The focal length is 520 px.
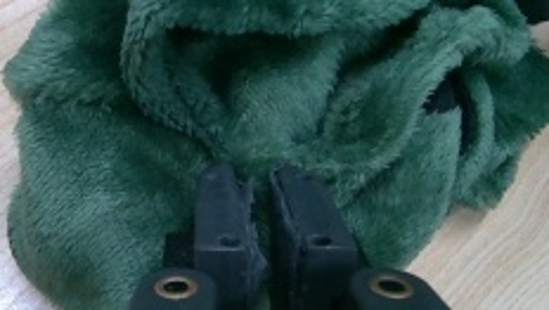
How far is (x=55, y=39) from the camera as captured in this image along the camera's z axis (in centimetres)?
11.2

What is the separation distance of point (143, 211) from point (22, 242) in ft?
0.122

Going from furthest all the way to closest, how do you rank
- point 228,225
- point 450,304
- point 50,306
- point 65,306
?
point 450,304 > point 50,306 > point 65,306 > point 228,225

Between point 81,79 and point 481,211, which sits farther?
point 481,211

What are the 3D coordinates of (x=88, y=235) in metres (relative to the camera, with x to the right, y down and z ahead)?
(-0.040, 0.017, 0.105)

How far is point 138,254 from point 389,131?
68 mm

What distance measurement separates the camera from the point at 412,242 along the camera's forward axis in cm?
11.8

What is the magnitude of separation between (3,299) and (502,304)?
0.477 feet

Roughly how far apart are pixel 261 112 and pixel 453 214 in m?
0.094

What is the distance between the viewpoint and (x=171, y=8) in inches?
3.64

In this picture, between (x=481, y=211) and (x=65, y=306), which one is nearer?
(x=65, y=306)

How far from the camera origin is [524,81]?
0.532ft

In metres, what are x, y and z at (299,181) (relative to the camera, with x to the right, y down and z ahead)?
(0.004, 0.005, 0.096)

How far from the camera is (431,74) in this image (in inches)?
5.10

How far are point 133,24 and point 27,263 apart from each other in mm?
62

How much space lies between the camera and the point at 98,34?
0.374 ft

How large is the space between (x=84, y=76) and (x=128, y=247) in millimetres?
41

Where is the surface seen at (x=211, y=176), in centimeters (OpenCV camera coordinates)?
(-1.2, 0.4, 9.8)

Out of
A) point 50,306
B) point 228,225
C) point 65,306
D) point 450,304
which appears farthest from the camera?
point 450,304

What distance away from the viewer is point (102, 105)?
11.3 centimetres

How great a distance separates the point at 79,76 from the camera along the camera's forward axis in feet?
0.360

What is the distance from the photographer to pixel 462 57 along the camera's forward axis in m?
0.138

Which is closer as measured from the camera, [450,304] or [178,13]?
[178,13]
